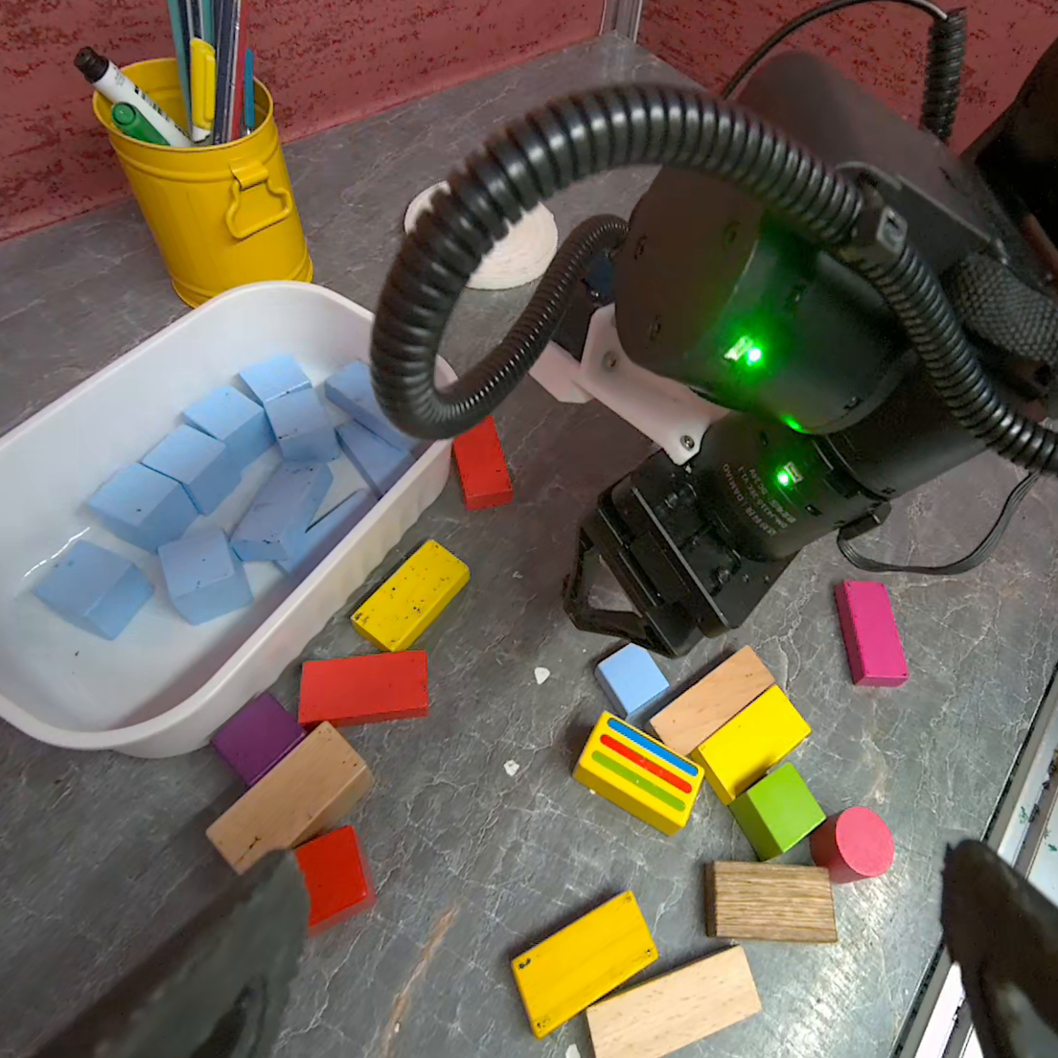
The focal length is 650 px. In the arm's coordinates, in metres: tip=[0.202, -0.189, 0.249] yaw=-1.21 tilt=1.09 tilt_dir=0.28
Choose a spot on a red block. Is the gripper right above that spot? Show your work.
Red block: at (365, 689)
Spot straight below the gripper: (536, 953)
Gap right in the picture ≈ -0.093 m
Gap up in the picture ≈ 0.104 m
Picture right, in the arm's axes = (cos(yaw), sin(yaw)) = (cos(-1.21), sin(-1.21)) = (0.353, -0.936)
Picture up, in the arm's axes = (-sin(yaw), cos(yaw)) = (0.936, 0.353)
Move = gap right × picture right + gap up × picture up = -0.093 × (0.353, -0.936) + 0.104 × (0.936, 0.353) = (0.065, 0.124) m
Goal = tip + move = (0.202, -0.189) + (0.065, 0.124) = (0.267, -0.065) m
Length of the move = √(0.065² + 0.124²) = 0.140 m
Lined up (within 0.02 m)? 0.140 ≥ 0.02, so no
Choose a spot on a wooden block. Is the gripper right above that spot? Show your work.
Wooden block: at (703, 997)
Spot straight below the gripper: (536, 953)
Gap right in the picture ≈ 0.074 m
Gap up in the picture ≈ -0.014 m
Picture right, in the arm's axes = (cos(yaw), sin(yaw)) = (cos(-1.21), sin(-1.21)) = (0.353, -0.936)
Picture up, in the arm's axes = (-sin(yaw), cos(yaw)) = (0.936, 0.353)
Move = gap right × picture right + gap up × picture up = 0.074 × (0.353, -0.936) + (-0.014) × (0.936, 0.353) = (0.013, -0.074) m
Goal = tip + move = (0.202, -0.189) + (0.013, -0.074) = (0.215, -0.263) m
Length of the move = √(0.013² + (-0.074)²) = 0.075 m
Lined up (within 0.02 m)? 0.075 ≥ 0.02, so no
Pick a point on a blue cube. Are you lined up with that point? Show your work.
Blue cube: at (90, 589)
Spot straight below the gripper: (536, 953)
Gap right in the picture ≈ -0.224 m
Gap up in the picture ≈ 0.135 m
Picture right, in the arm's axes = (cos(yaw), sin(yaw)) = (cos(-1.21), sin(-1.21)) = (0.353, -0.936)
Picture up, in the arm's axes = (-sin(yaw), cos(yaw)) = (0.936, 0.353)
Move = gap right × picture right + gap up × picture up = -0.224 × (0.353, -0.936) + 0.135 × (0.936, 0.353) = (0.047, 0.257) m
Goal = tip + move = (0.202, -0.189) + (0.047, 0.257) = (0.249, 0.068) m
Length of the move = √(0.047² + 0.257²) = 0.261 m
Lined up (within 0.02 m)? 0.261 ≥ 0.02, so no
